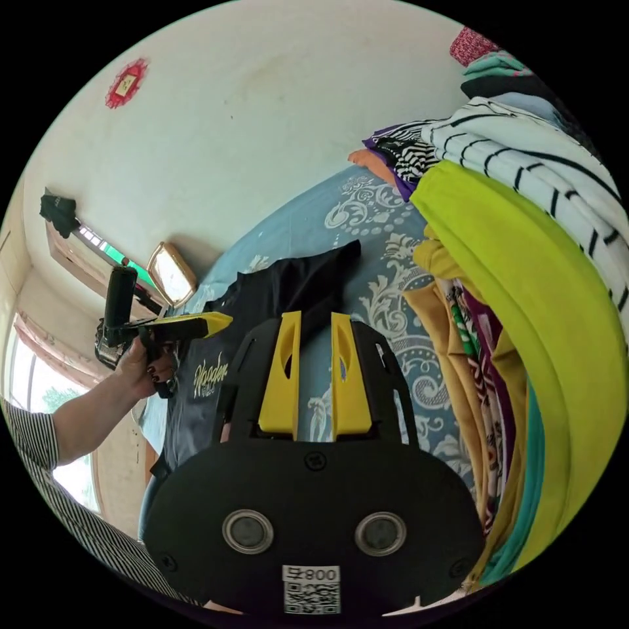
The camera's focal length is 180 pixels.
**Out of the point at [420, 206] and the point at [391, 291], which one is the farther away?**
point at [391, 291]

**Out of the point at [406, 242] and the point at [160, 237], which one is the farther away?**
point at [160, 237]

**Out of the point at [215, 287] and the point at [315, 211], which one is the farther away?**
point at [215, 287]

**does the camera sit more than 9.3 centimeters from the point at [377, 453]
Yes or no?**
no

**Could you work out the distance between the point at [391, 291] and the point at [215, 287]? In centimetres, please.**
73.1

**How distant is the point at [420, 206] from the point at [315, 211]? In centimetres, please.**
45.1

